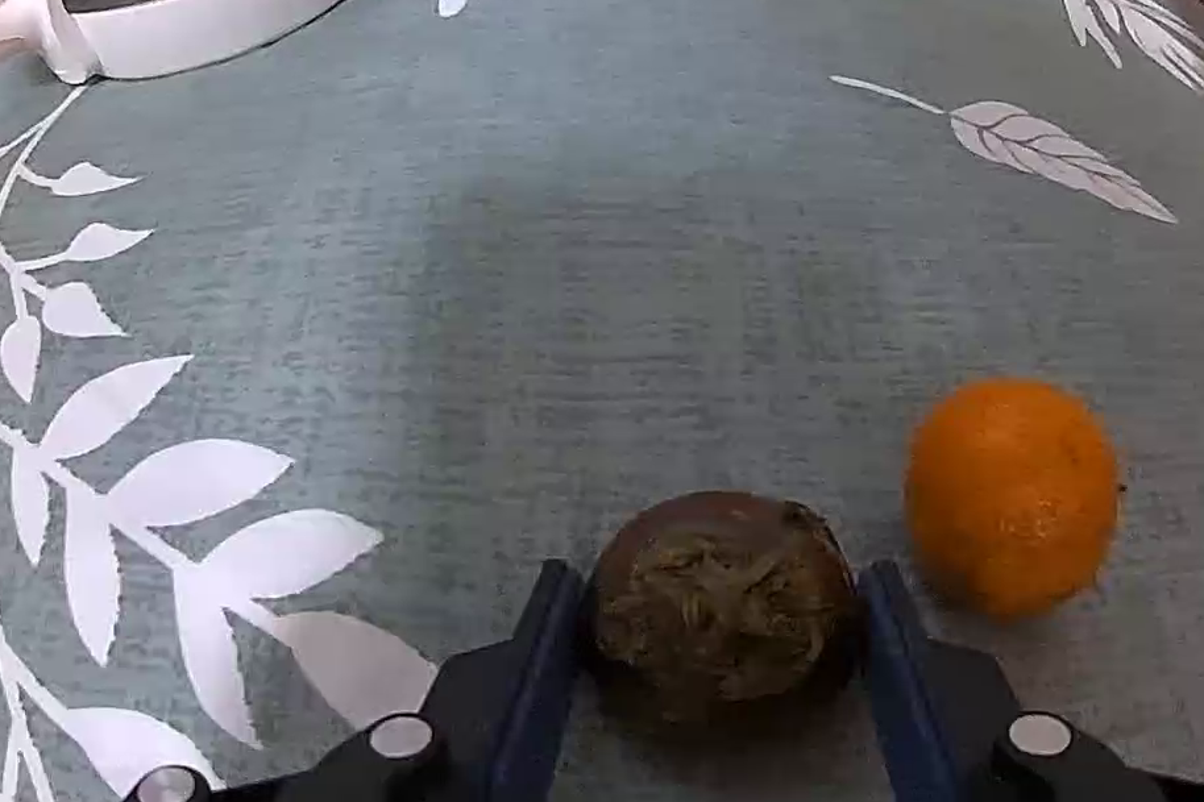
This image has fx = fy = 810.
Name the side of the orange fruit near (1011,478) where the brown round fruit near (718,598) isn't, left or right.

right

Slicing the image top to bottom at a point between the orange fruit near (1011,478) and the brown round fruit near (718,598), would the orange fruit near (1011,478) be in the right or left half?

right

